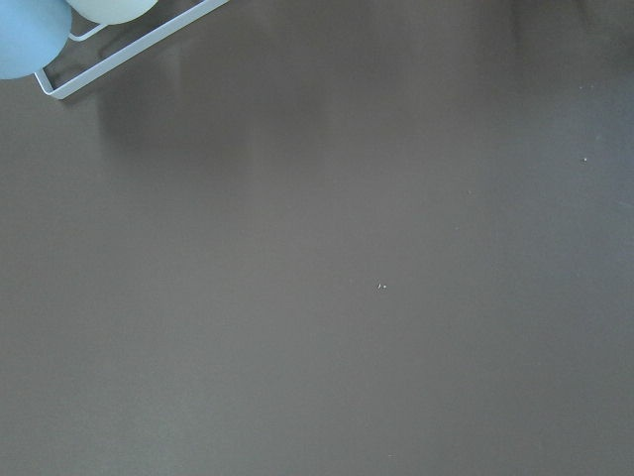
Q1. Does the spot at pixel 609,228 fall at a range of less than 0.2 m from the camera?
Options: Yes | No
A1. No

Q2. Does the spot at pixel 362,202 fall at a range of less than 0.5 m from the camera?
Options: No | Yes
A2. Yes

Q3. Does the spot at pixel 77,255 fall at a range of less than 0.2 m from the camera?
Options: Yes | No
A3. No

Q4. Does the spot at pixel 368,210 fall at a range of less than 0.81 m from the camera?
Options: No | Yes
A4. Yes

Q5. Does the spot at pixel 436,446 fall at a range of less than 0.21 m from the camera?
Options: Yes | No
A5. No

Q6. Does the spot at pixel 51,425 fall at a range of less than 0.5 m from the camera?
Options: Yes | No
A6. Yes

